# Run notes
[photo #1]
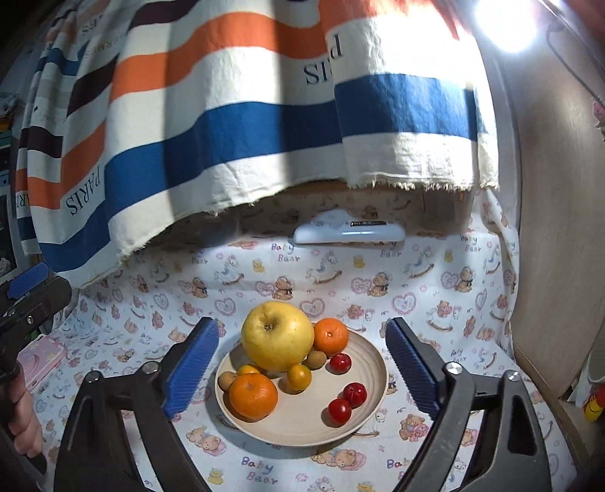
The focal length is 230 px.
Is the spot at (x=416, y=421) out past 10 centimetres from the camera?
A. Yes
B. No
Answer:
A
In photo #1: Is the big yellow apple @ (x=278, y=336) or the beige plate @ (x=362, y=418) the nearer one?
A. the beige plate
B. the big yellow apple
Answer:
A
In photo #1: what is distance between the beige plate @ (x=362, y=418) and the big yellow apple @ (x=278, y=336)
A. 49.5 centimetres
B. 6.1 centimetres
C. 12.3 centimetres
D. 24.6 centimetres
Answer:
C
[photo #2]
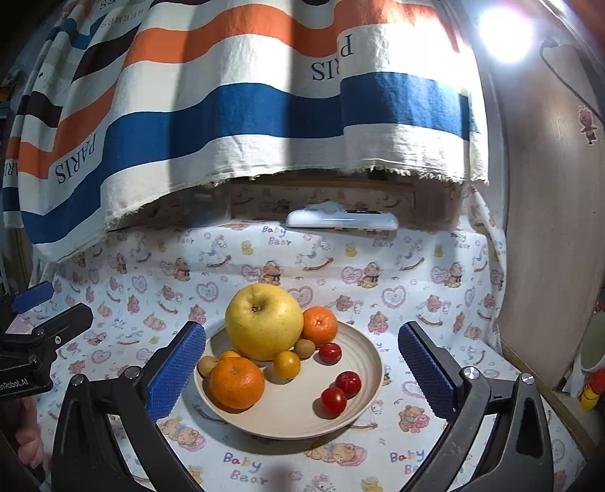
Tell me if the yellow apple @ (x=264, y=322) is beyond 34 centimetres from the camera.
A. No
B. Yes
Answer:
A
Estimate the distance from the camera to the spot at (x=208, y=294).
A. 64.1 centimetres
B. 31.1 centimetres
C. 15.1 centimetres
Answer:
B
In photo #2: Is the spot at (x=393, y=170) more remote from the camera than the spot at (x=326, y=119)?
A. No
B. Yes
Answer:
A
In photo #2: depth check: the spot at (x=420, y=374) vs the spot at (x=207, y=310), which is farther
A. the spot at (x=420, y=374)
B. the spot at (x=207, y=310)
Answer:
B
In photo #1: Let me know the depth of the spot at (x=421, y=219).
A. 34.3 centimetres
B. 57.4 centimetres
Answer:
A
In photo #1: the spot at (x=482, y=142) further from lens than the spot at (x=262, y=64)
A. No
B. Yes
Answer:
A
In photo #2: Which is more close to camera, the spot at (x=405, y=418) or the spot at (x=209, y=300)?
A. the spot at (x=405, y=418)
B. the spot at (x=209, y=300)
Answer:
A
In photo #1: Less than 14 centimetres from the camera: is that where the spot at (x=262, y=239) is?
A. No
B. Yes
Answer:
A
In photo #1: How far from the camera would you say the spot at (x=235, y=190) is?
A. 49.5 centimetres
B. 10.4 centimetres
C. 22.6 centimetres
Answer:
C
